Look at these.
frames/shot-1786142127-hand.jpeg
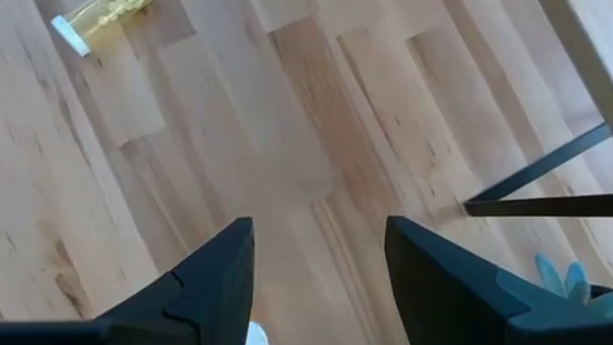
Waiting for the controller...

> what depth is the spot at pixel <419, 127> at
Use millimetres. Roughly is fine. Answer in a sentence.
The depth of the spot at pixel <419, 127> is 302 mm.
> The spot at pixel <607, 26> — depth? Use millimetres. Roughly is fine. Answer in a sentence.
The spot at pixel <607, 26> lies at roughly 162 mm from the camera.
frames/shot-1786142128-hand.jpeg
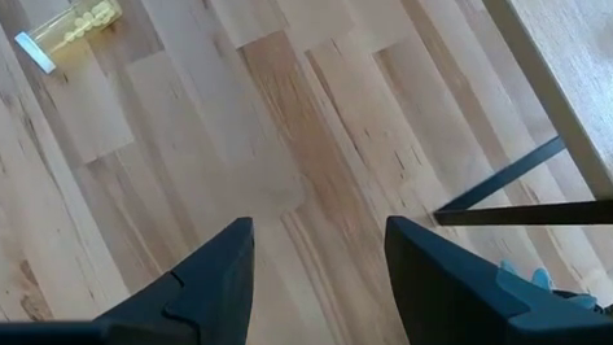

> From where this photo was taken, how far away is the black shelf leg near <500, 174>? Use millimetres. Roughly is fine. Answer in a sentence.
The black shelf leg near <500, 174> has a depth from the camera of 325 mm.
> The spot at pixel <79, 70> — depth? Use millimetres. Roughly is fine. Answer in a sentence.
The range from the camera to the spot at pixel <79, 70> is 263 mm.
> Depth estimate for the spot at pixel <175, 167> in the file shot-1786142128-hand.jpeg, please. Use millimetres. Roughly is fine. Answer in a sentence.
The estimated depth of the spot at pixel <175, 167> in the file shot-1786142128-hand.jpeg from the camera is 270 mm.
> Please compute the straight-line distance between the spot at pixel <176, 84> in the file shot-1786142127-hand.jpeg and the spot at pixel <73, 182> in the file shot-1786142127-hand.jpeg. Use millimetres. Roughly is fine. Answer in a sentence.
Going straight from the spot at pixel <176, 84> in the file shot-1786142127-hand.jpeg to the spot at pixel <73, 182> in the file shot-1786142127-hand.jpeg covers 90 mm.
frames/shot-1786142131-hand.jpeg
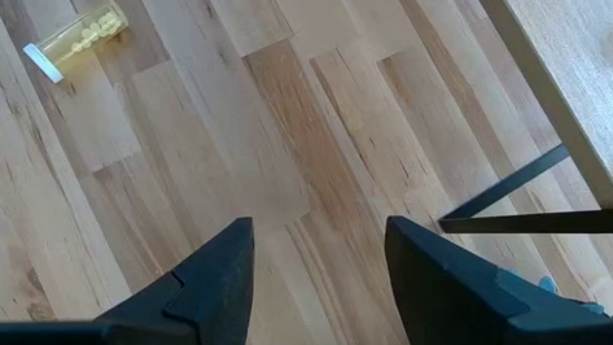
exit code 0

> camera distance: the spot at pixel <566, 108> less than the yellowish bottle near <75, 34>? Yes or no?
yes
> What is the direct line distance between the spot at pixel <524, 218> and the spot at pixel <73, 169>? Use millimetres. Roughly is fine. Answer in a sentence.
distance from the spot at pixel <524, 218> to the spot at pixel <73, 169> is roughly 264 mm
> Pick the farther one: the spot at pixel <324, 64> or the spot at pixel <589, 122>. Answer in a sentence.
Of the spot at pixel <324, 64> and the spot at pixel <589, 122>, the one farther from the camera is the spot at pixel <324, 64>.
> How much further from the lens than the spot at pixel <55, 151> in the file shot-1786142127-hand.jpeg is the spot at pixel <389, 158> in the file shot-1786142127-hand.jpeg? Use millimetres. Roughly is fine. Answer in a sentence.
Measured from the camera, the spot at pixel <389, 158> in the file shot-1786142127-hand.jpeg sits behind the spot at pixel <55, 151> in the file shot-1786142127-hand.jpeg by 41 mm.
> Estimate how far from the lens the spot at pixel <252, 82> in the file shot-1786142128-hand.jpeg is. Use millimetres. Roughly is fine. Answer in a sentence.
The distance between the lens and the spot at pixel <252, 82> in the file shot-1786142128-hand.jpeg is 289 mm.
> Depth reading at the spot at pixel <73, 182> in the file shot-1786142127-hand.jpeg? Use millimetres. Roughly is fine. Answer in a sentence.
The z-distance from the camera to the spot at pixel <73, 182> in the file shot-1786142127-hand.jpeg is 256 mm.
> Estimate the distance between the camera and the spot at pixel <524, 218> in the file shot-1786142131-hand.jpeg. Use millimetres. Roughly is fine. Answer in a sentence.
Relative to the camera, the spot at pixel <524, 218> in the file shot-1786142131-hand.jpeg sits at a depth of 223 mm.
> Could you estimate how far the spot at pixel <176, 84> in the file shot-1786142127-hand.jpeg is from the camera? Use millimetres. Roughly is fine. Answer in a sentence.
Seen from the camera, the spot at pixel <176, 84> in the file shot-1786142127-hand.jpeg lies at a depth of 273 mm.
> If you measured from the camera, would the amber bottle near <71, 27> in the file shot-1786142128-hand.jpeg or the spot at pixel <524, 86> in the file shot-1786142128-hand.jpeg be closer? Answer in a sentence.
Out of the amber bottle near <71, 27> in the file shot-1786142128-hand.jpeg and the spot at pixel <524, 86> in the file shot-1786142128-hand.jpeg, closest to the camera is the amber bottle near <71, 27> in the file shot-1786142128-hand.jpeg.
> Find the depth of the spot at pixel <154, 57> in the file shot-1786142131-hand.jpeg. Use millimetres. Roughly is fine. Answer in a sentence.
The distance from the camera to the spot at pixel <154, 57> in the file shot-1786142131-hand.jpeg is 279 mm.
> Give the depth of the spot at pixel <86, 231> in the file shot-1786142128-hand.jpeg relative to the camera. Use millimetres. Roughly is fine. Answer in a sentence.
The picture puts the spot at pixel <86, 231> in the file shot-1786142128-hand.jpeg at a depth of 253 mm.
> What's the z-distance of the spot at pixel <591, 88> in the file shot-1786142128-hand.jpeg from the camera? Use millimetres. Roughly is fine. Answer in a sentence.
In camera coordinates, the spot at pixel <591, 88> in the file shot-1786142128-hand.jpeg has a depth of 170 mm.
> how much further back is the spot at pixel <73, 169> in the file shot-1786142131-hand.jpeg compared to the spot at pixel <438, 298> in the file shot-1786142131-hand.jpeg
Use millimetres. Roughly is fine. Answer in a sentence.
Depth-wise, the spot at pixel <73, 169> in the file shot-1786142131-hand.jpeg exceeds the spot at pixel <438, 298> in the file shot-1786142131-hand.jpeg by 179 mm.
